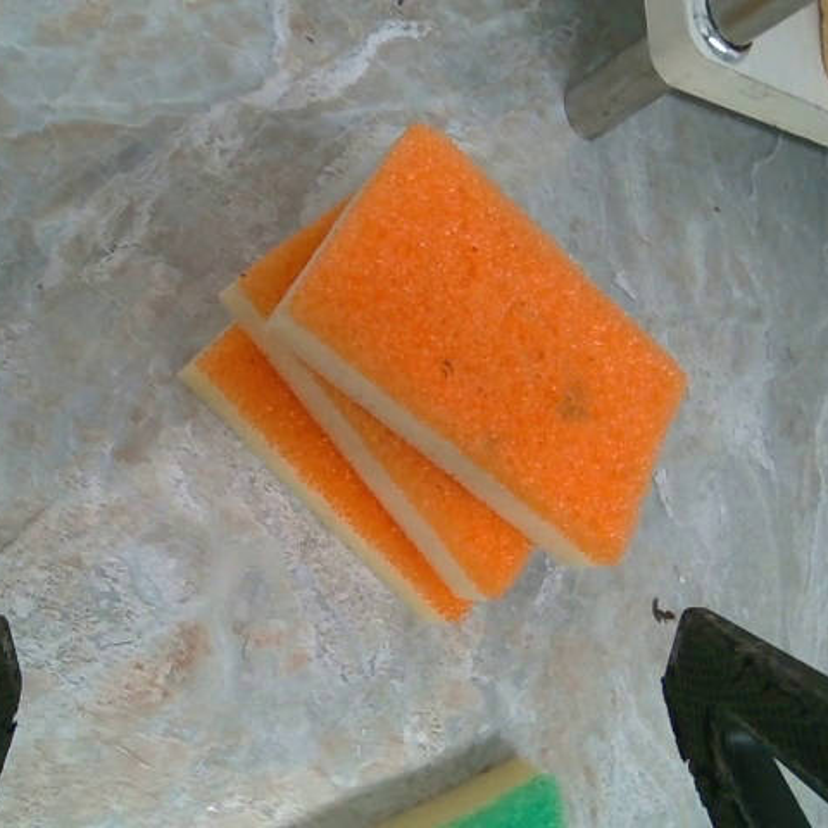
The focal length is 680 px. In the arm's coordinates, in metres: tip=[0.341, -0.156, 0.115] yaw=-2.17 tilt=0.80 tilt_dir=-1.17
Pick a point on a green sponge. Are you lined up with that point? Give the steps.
Green sponge: pixel (513, 794)
Spot straight below the gripper: (155, 592)
Offset right in the picture ≈ 0.112 m
Offset up in the picture ≈ -0.069 m
Picture right, in the arm's axes = (cos(yaw), sin(yaw)) = (cos(-2.17), sin(-2.17)) = (-0.564, -0.826)
Picture up, in the arm's axes = (-sin(yaw), cos(yaw)) = (0.826, -0.564)
Move = offset right × picture right + offset up × picture up = 0.112 × (-0.564, -0.826) + (-0.069) × (0.826, -0.564) = (-0.120, -0.054) m
Target = tip + move = (0.341, -0.156) + (-0.120, -0.054) = (0.221, -0.210) m
Length of the move = √((-0.120)² + (-0.054)²) = 0.132 m
Lined up (within 0.02 m)? 0.132 ≥ 0.02, so no
